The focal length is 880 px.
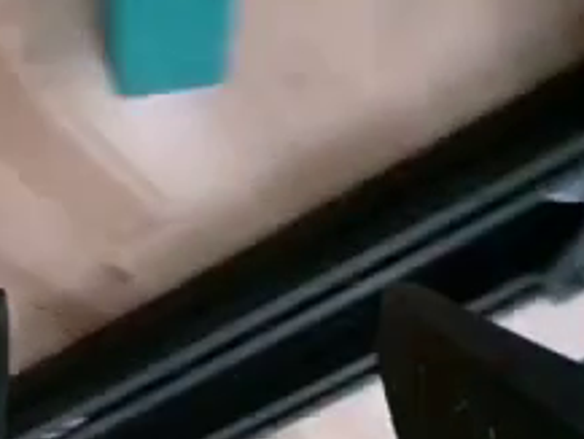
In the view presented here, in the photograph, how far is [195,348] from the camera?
247 millimetres

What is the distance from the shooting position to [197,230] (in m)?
0.241

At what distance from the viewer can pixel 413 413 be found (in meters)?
0.100

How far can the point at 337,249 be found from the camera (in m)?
0.246

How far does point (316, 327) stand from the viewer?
10.47 inches

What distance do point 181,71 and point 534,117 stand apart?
0.111 metres

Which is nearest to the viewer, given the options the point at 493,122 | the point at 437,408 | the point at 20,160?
the point at 437,408

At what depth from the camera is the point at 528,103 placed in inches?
9.79

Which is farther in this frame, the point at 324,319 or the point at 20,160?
the point at 324,319

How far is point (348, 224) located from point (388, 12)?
6.5 cm

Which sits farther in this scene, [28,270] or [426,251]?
[426,251]

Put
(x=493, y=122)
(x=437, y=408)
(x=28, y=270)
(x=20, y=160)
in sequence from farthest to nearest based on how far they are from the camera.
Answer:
(x=493, y=122)
(x=28, y=270)
(x=20, y=160)
(x=437, y=408)

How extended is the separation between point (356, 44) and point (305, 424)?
18.7cm

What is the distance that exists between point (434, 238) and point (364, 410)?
0.439 feet

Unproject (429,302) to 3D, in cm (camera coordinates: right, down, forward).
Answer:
(1.5, 0.9, 10.4)

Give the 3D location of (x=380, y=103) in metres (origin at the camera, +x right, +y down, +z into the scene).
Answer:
(0.022, -0.030, 0.231)

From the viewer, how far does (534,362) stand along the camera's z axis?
0.089 metres

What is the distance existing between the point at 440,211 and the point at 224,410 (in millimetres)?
98

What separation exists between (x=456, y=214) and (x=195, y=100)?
0.082 meters

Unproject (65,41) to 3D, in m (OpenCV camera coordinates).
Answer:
(-0.048, -0.038, 0.178)

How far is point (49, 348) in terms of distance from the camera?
257 millimetres

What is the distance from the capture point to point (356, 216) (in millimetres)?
251
